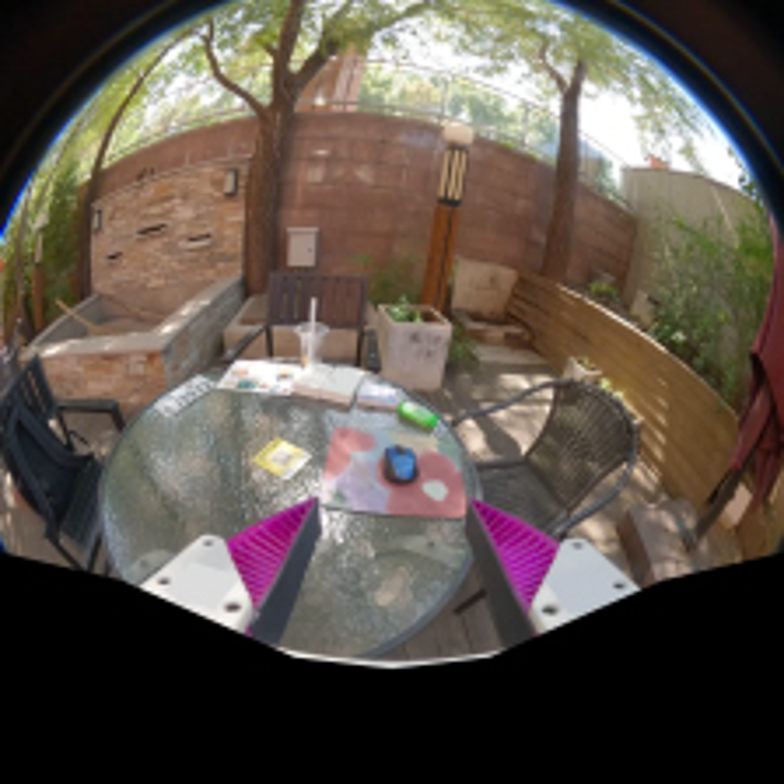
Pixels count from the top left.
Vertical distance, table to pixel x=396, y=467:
3.1 centimeters
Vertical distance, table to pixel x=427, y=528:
0.0 centimeters
